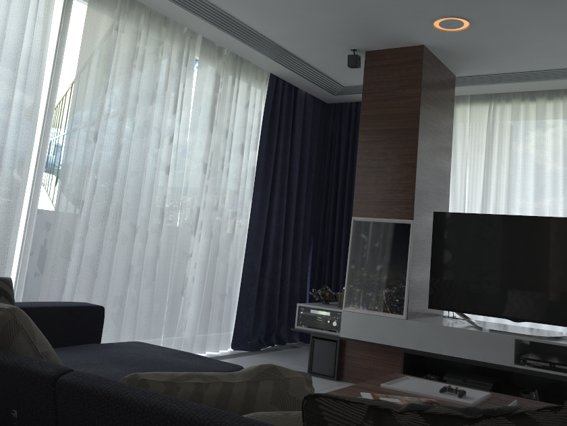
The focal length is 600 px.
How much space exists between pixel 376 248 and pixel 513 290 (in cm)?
99

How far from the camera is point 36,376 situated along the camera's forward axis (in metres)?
1.25

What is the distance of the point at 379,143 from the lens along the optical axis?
455cm

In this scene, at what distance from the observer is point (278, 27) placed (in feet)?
14.4

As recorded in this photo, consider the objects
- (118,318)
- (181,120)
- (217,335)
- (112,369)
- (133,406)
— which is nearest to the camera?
(133,406)

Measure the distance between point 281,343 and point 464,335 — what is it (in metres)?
2.35

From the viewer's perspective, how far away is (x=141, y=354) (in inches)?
120

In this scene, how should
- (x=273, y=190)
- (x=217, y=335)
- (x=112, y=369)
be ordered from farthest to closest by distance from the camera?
(x=273, y=190) → (x=217, y=335) → (x=112, y=369)

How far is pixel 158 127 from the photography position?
449 cm

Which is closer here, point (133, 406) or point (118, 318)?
point (133, 406)

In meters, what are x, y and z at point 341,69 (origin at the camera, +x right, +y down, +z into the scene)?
(0.52, -1.29, 5.26)

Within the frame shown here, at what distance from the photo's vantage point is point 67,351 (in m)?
2.95

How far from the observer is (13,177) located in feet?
11.8

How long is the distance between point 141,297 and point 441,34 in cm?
292

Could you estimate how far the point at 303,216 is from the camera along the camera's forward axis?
616 cm

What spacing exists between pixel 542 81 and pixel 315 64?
6.47ft

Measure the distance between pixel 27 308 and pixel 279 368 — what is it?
2.16 m

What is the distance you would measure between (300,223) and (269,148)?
0.91 m

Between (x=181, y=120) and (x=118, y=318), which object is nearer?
(x=118, y=318)

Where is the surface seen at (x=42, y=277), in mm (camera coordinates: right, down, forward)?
(-1582, 413, 4020)

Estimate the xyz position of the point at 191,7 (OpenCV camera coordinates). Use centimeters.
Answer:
(-66, -147, 416)

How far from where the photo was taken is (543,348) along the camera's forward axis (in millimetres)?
4168

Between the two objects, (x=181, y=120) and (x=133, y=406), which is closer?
(x=133, y=406)
